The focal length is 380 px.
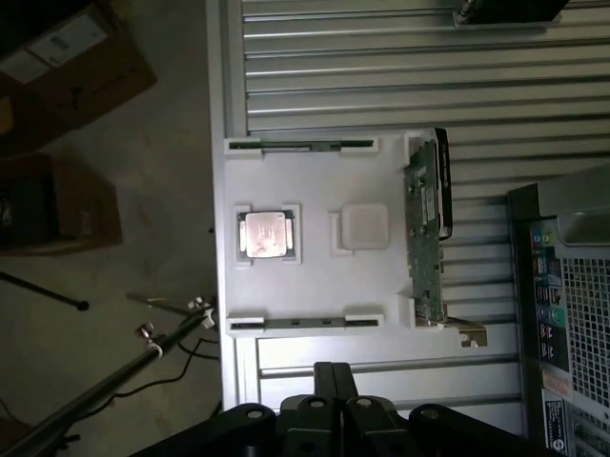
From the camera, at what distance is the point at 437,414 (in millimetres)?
100

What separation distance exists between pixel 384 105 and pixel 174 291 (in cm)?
101.4

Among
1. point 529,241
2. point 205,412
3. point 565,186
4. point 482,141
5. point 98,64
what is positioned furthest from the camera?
point 205,412

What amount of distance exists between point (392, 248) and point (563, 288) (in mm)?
148

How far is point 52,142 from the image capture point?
1.241 m

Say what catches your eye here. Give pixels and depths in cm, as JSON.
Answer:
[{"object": "case", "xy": [561, 287], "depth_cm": 31.7}, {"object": "expansion card", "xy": [427, 229], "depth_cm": 31.3}, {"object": "ram", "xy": [286, 323], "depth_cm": 35.5}, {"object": "processor chip", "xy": [266, 235], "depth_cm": 35.5}, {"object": "ribbed metal table", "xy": [382, 66], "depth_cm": 38.4}, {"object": "fixture", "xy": [315, 287], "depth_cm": 36.5}]

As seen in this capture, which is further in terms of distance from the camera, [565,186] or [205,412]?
[205,412]

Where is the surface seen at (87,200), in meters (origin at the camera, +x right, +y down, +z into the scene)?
(-0.601, -0.090, 1.031)

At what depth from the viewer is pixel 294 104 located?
1.255ft

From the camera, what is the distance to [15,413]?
1.205 metres

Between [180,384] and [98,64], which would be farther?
[180,384]

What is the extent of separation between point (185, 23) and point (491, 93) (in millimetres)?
1198

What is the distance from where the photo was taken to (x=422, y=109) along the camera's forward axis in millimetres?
382

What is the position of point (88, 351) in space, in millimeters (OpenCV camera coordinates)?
(-703, 387, 1208)

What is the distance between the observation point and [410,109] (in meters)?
0.382

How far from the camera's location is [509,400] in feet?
1.211

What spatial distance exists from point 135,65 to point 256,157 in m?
0.981

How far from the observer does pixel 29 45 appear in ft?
2.833
